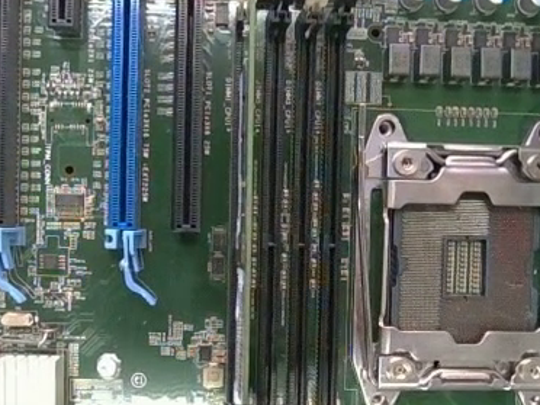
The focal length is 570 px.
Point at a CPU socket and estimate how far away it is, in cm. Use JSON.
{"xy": [466, 293], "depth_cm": 19.5}
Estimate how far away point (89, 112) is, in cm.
19.1
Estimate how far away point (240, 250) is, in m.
0.192
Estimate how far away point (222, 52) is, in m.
0.193
